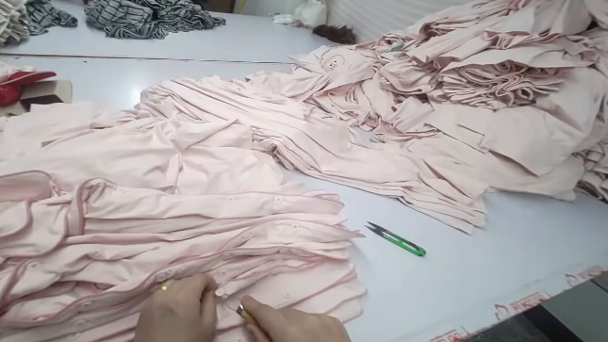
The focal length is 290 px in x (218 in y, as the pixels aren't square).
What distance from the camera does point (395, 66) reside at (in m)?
0.893

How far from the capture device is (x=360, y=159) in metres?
0.711

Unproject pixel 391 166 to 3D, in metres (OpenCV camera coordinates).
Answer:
(0.195, -0.017, 0.714)

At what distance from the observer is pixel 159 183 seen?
44.7 cm

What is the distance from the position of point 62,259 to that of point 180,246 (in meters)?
0.132

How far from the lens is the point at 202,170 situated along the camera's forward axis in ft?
1.678

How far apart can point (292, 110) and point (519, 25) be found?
1.859 feet

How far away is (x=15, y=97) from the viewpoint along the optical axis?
0.594 m

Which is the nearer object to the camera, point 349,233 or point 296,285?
point 296,285

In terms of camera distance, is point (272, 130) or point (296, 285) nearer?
point (296, 285)

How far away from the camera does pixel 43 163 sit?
385 millimetres

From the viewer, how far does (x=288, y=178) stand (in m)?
0.595

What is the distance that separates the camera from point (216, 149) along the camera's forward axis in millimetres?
570

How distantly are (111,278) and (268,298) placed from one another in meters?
0.196

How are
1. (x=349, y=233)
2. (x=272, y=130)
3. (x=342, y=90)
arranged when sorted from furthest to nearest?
(x=342, y=90)
(x=272, y=130)
(x=349, y=233)

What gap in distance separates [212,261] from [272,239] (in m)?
0.094

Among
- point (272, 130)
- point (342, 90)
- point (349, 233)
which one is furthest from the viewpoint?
point (342, 90)

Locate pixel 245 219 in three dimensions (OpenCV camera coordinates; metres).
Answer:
(-0.091, 0.099, 0.458)

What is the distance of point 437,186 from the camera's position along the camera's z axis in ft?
2.258

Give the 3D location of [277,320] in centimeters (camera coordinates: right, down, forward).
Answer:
(-2.8, 18.8, 30.2)

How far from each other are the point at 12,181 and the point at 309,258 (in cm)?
41.0

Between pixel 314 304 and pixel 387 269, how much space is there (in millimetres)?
152
